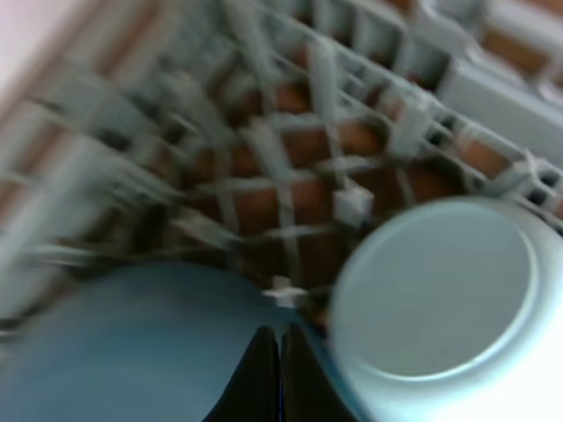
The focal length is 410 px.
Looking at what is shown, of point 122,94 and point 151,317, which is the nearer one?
point 151,317

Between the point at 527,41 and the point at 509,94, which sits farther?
the point at 509,94

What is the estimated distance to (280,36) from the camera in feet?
0.931

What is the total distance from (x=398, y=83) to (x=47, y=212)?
0.232 m

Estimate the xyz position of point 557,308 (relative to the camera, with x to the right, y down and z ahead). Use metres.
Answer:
(0.093, 0.033, 0.139)

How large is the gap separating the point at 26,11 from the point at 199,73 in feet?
0.542

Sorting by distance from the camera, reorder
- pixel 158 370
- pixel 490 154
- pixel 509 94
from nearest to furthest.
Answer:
pixel 158 370 → pixel 509 94 → pixel 490 154

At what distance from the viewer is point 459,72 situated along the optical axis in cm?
20.1

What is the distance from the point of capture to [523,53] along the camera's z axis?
18.0 cm

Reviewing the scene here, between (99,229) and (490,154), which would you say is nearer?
(490,154)

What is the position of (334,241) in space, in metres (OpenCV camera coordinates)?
(0.034, 0.020, 0.266)

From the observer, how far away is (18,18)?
0.316m

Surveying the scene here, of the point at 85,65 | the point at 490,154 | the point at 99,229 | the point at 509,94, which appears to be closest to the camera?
the point at 509,94

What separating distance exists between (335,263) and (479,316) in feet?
0.405

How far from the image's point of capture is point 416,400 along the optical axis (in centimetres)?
14.4

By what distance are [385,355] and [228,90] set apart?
21.5 cm

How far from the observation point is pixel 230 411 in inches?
2.47

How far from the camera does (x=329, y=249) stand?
0.870 feet

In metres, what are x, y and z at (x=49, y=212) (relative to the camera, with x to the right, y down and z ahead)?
(-0.149, 0.001, 0.255)

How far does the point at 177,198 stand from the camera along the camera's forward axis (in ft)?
0.917

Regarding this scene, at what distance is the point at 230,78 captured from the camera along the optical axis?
0.970 feet

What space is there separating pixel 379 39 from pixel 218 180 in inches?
5.45

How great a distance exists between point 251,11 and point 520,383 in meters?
0.243
